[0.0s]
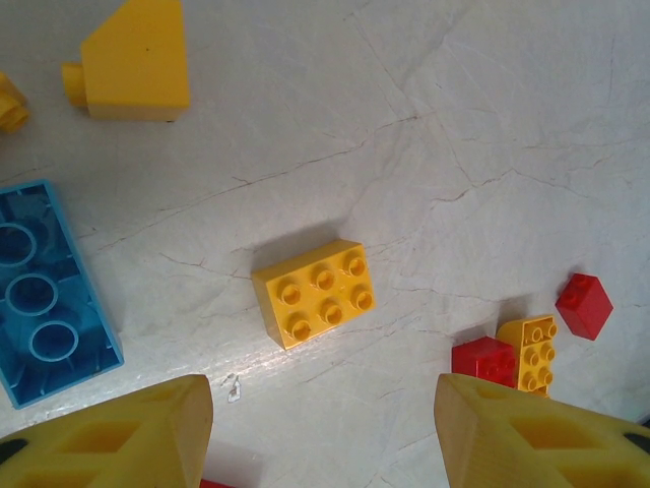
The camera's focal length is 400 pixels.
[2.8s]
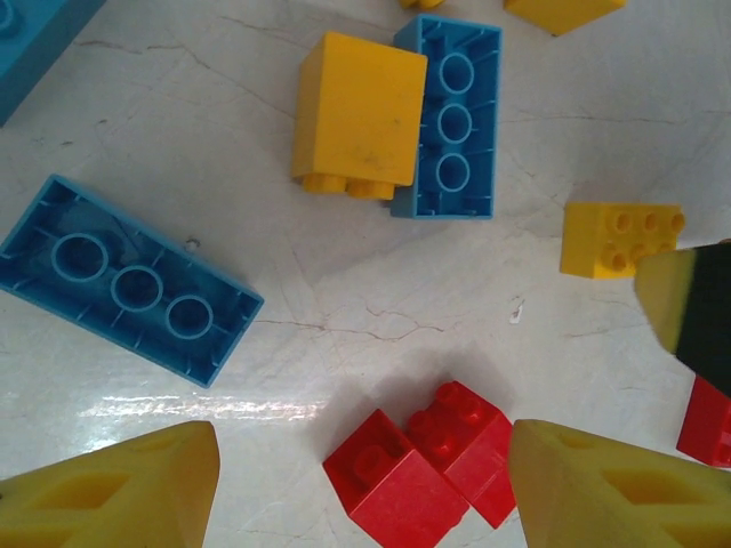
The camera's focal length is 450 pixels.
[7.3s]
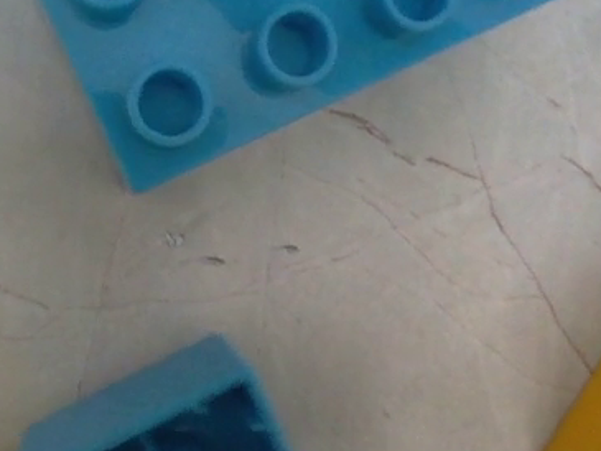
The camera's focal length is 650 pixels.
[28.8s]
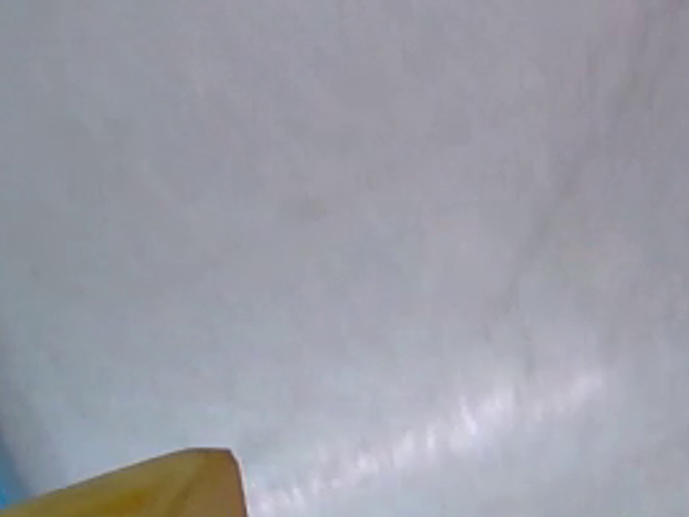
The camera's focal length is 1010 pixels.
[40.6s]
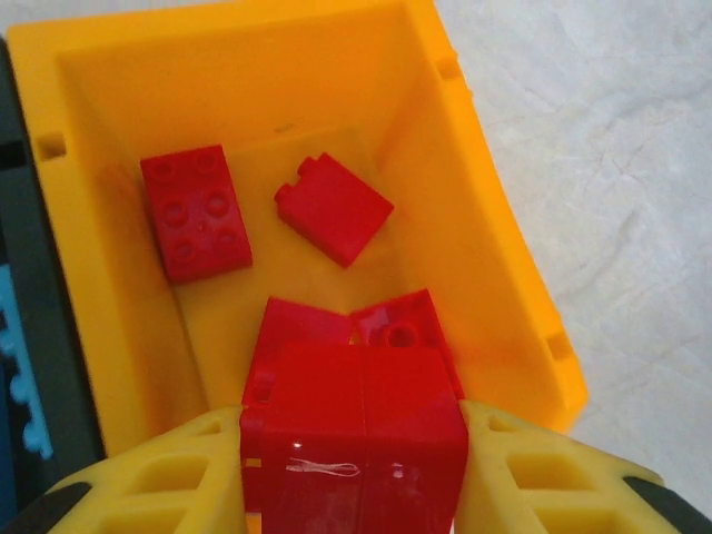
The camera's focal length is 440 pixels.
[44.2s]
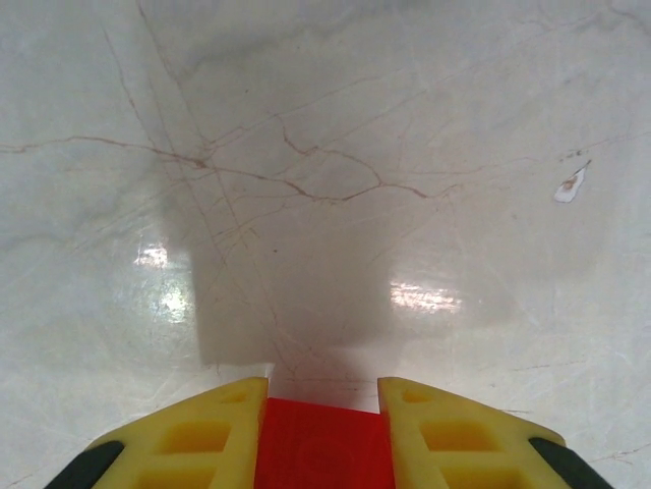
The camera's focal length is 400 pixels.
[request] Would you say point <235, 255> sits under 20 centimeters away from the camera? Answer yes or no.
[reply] Yes.
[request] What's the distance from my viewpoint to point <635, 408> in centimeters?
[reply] 13.0
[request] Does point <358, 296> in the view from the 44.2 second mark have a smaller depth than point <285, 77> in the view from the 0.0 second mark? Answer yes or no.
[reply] Yes.
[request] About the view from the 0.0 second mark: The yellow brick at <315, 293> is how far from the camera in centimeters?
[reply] 16.8
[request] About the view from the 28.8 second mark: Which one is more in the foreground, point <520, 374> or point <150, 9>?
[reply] point <150, 9>
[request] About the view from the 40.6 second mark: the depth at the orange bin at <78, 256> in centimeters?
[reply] 10.3
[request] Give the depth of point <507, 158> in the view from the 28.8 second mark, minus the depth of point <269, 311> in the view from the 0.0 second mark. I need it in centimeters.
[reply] 4.6
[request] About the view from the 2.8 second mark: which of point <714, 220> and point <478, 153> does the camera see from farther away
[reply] point <714, 220>
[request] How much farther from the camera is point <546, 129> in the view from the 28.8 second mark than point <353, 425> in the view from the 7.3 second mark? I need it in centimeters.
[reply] 10.8
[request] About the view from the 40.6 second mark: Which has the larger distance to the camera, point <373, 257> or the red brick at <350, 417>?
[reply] point <373, 257>
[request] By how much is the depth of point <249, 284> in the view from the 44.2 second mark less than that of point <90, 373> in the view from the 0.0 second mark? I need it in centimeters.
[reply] 3.1
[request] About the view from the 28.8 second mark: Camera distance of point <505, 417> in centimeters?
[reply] 22.7
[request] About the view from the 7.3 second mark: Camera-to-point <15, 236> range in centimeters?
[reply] 8.8
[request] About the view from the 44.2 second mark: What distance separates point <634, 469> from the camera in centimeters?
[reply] 14.0
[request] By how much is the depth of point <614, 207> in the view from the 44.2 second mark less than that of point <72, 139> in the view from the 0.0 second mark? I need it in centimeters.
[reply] 3.5
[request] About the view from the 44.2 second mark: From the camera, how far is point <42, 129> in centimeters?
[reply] 8.0
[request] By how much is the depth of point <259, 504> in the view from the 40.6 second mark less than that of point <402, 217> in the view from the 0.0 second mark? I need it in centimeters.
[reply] 14.6
